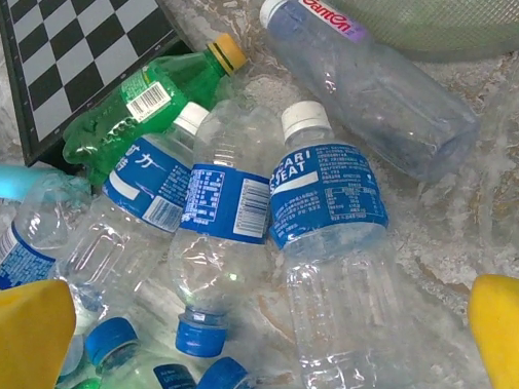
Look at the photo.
Q: A vertical partition drawn in the image halfway between the green-labelled bottle near (144, 105) and the white cap near (301, 115) splits the picture in two. Which part holds the green-labelled bottle near (144, 105): right or left?
A: left
Q: Which side of the green-labelled bottle near (144, 105), left or right as the camera sees it, would you poke so that it slides farther from the white cap near (301, 115)?
A: right
